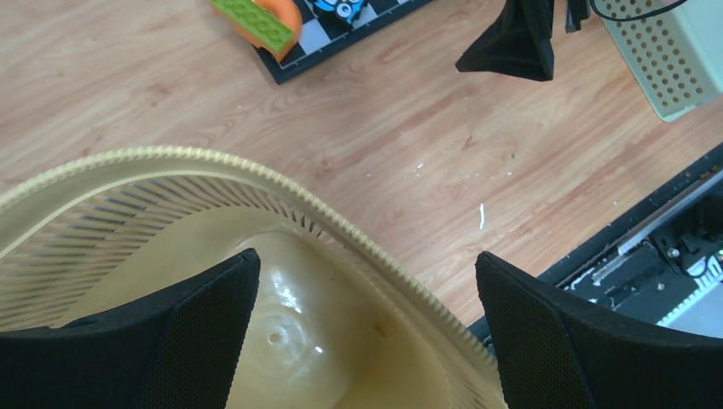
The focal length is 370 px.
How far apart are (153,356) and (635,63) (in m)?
0.677

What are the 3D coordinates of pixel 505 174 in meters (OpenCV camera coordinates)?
(0.188, -0.047, 0.503)

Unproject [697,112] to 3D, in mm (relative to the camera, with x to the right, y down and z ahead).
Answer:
(500, -145, 551)

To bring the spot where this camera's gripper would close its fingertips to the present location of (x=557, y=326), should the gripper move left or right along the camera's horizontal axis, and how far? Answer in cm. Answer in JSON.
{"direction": "right", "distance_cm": 4.4}

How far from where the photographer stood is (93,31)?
0.447 metres

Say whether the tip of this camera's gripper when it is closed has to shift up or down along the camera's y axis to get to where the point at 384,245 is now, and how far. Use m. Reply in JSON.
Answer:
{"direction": "down", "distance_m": 0.030}

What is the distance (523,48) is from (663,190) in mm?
427

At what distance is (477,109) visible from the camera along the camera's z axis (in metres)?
0.505

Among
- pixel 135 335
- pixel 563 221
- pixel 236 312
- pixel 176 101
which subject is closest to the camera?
pixel 135 335

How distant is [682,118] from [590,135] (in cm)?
15.8

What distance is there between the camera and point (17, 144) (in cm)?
42.6

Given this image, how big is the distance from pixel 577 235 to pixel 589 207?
0.045 metres

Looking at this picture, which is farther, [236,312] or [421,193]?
[421,193]

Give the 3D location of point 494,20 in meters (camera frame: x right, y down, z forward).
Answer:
(0.179, -0.268, 0.519)

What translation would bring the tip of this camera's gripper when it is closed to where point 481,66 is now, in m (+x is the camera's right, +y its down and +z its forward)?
(0.095, -0.136, 0.155)

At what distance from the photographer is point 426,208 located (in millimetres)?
485

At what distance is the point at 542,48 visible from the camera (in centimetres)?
25.3

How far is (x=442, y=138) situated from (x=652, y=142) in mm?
323

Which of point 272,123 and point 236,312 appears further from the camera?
point 272,123

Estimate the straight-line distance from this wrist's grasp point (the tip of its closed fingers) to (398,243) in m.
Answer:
0.330

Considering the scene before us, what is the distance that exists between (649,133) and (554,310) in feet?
1.974

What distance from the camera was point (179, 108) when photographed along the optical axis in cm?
45.4

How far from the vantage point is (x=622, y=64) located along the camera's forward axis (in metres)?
0.541

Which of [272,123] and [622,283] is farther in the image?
[622,283]

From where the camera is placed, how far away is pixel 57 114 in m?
0.434

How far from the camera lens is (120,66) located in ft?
1.470

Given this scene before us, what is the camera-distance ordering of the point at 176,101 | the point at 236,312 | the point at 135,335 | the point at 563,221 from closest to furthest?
the point at 135,335 < the point at 236,312 < the point at 176,101 < the point at 563,221
